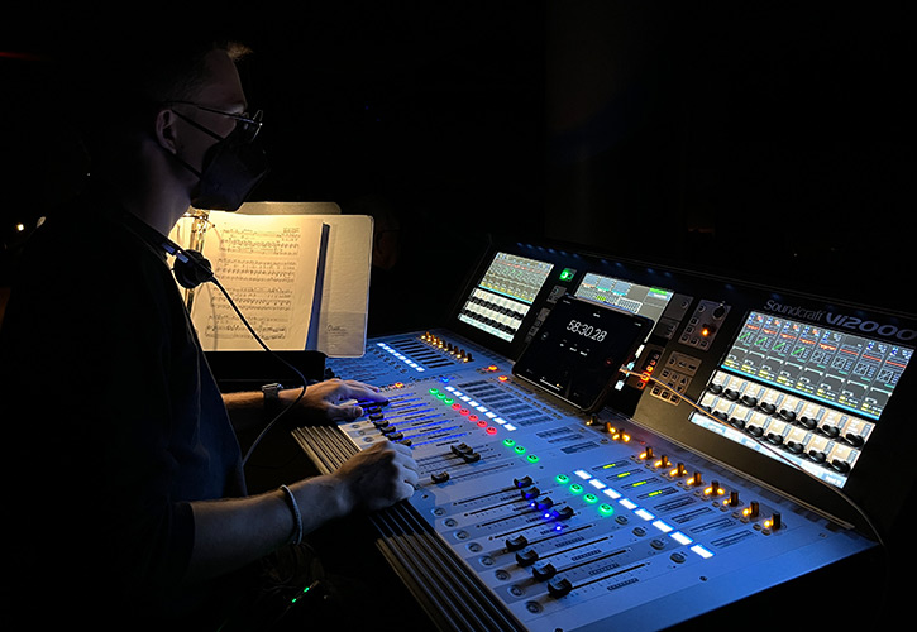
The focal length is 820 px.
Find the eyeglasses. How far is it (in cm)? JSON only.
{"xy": [240, 120], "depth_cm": 118.4}
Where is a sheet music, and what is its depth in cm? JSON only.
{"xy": [257, 279], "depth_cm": 169.4}
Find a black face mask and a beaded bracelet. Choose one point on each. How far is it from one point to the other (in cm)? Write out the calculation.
Black face mask: pixel (228, 172), depth ~ 118.4 cm
Beaded bracelet: pixel (295, 515), depth ~ 101.4 cm
Gap across the image ~ 47.2 cm
Depth gap = 118.4 - 101.4 = 17.0 cm
Total distance = sqrt(gap across the image**2 + depth gap**2) = sqrt(47.2**2 + 17.0**2) = 50.2 cm
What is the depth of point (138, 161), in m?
1.07
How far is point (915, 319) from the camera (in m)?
1.05
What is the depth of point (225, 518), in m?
0.96
